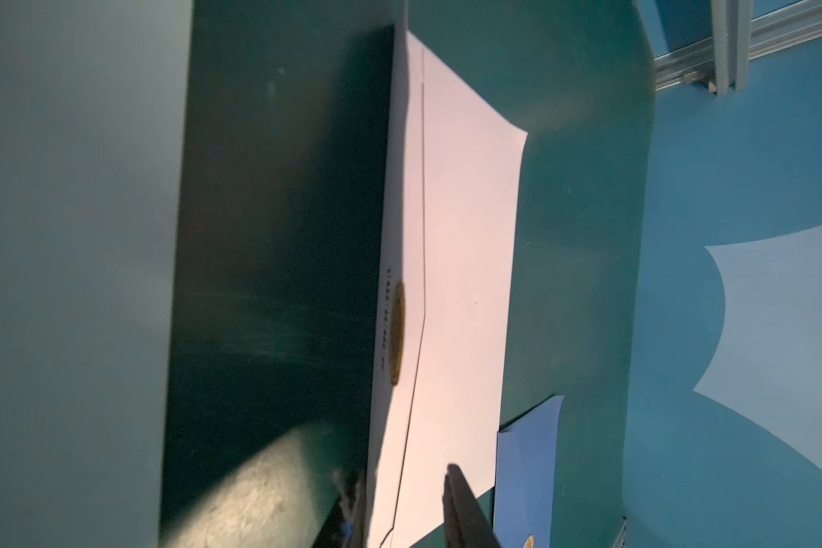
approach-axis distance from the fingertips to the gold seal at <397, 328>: 4.8 centimetres
